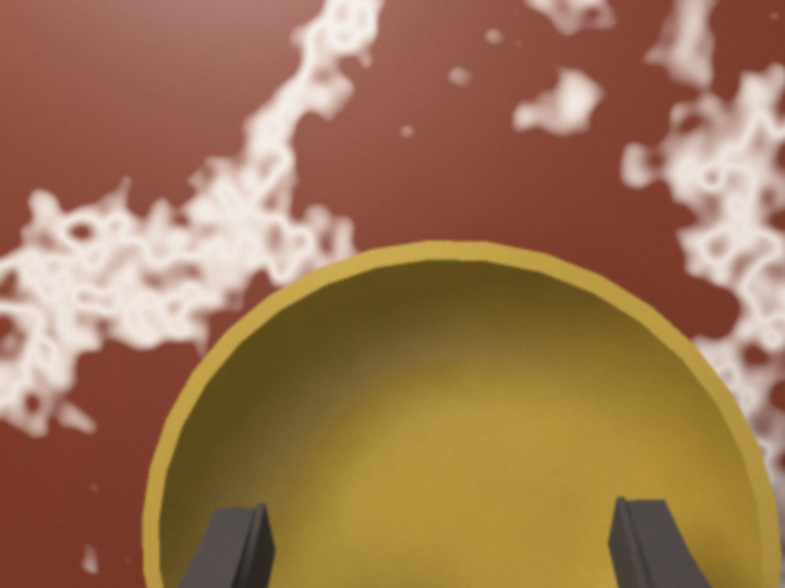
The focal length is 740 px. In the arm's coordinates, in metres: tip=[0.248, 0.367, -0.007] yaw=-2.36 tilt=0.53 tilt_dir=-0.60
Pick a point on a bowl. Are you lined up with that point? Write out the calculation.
Bowl: pixel (456, 509)
Going straight down, the gripper lands at: (456, 474)
Error right in the picture ≈ 0.000 m
Error up in the picture ≈ -0.007 m
Picture right, in the arm's axes = (cos(yaw), sin(yaw)) = (cos(-2.36), sin(-2.36)) = (-0.710, -0.704)
Picture up, in the arm's axes = (-sin(yaw), cos(yaw)) = (0.704, -0.710)
Move = error right × picture right + error up × picture up = 0.000 × (-0.710, -0.704) + (-0.007) × (0.704, -0.710) = (-0.005, 0.005) m
New position = tip + move = (0.248, 0.367) + (-0.005, 0.005) = (0.243, 0.372) m
Distance to move = √((-0.005)² + 0.005²) = 0.007 m
Lined up (within 0.02 m)? 0.007 < 0.02, so yes
